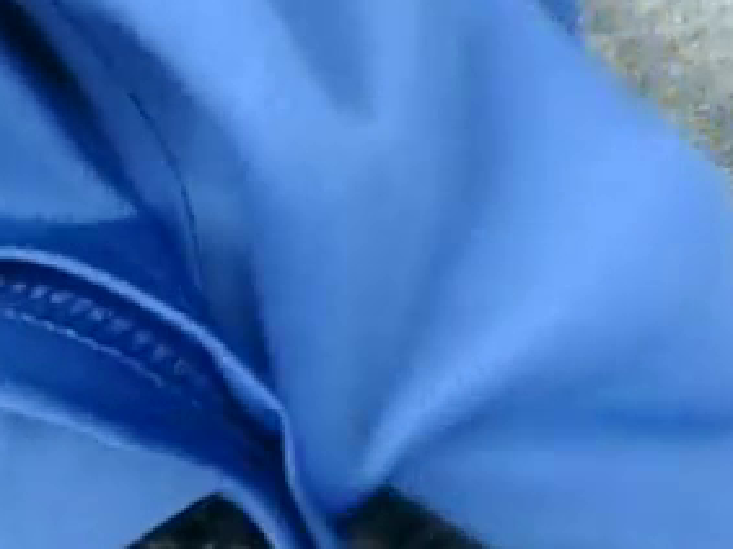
**Question:** The point at (299, 32) or the point at (125, 498), which one's closer? Answer in a sentence.
**Answer:** The nearer one is the point at (299, 32).

**Question:** Range to the point at (400, 472)? Tell me briefly.
**Answer:** Approximately 13.3cm.

**Question:** What distance is the point at (540, 169) from the camera at? Answer in a sentence.
**Answer:** It's about 12.7cm away.

**Question:** Find the depth of the point at (97, 141). Tell me briefly.
**Answer:** Around 13.5cm.

**Question:** Where along the depth axis is the point at (47, 280), counting from the camera? Tell me briefly.
**Answer:** About 13.7cm from the camera.

**Question:** How distant is the point at (327, 47) from the point at (540, 169)? Tell me briefly.
**Answer:** approx 2.6cm

**Question:** I'd like the distance from the camera to the point at (327, 47). Tell me briefly.
**Answer:** Maybe 12.2cm.

**Question:** In three-dimensional space, how far apart are the point at (97, 141) and the point at (125, 498)? Answer in a sentence.
**Answer:** It comes to 4.3cm.

